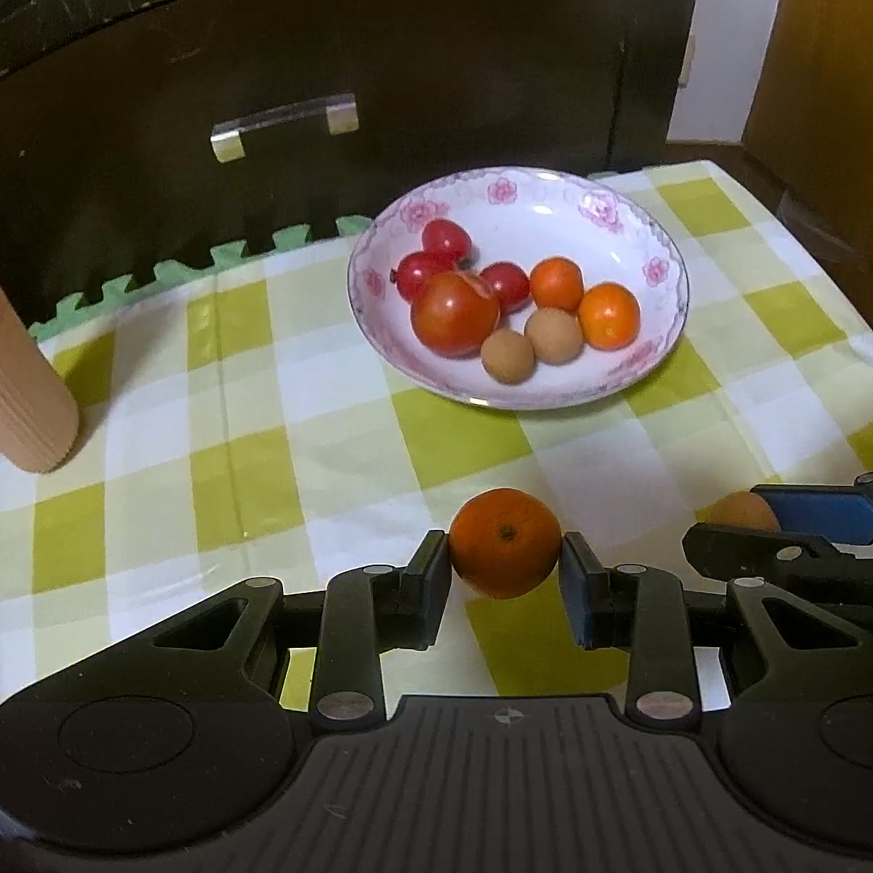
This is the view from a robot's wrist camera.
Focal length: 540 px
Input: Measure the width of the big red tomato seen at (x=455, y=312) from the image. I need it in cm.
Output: 3.9 cm or so.
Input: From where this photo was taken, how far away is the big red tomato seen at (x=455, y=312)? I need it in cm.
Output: 25.3 cm or so.
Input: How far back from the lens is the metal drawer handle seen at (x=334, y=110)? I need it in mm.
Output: The camera is 271 mm from the metal drawer handle seen at (x=334, y=110).
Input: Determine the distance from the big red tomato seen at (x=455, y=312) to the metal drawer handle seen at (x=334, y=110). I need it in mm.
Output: Close to 154 mm.
